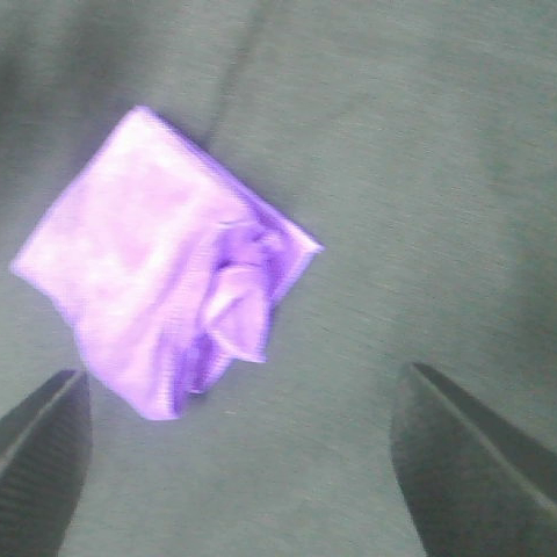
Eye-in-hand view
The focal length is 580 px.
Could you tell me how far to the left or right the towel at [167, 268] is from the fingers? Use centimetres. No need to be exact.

4 centimetres to the left or so.

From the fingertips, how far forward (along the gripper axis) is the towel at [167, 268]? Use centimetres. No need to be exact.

24 centimetres.

